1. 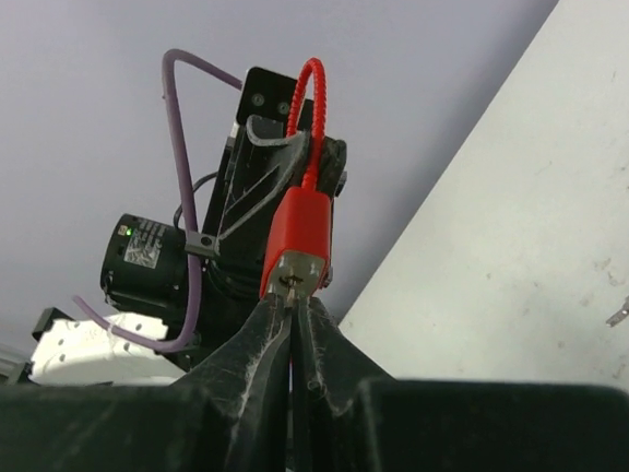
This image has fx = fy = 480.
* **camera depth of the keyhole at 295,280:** 15.3 centimetres
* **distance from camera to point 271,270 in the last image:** 15.5 centimetres
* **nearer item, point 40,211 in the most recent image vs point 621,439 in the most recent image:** Point 621,439 in the most recent image
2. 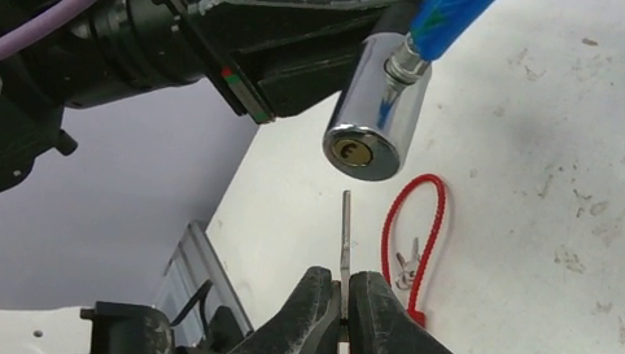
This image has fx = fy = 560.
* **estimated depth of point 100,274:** 75.5 centimetres
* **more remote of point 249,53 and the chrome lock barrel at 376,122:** Point 249,53
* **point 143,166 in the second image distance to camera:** 72.4 centimetres
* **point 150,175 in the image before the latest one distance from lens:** 71.1 centimetres
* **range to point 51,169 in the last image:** 68.2 centimetres
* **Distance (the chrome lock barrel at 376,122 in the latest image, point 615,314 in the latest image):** 19.4 centimetres
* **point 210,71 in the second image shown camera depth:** 23.7 centimetres
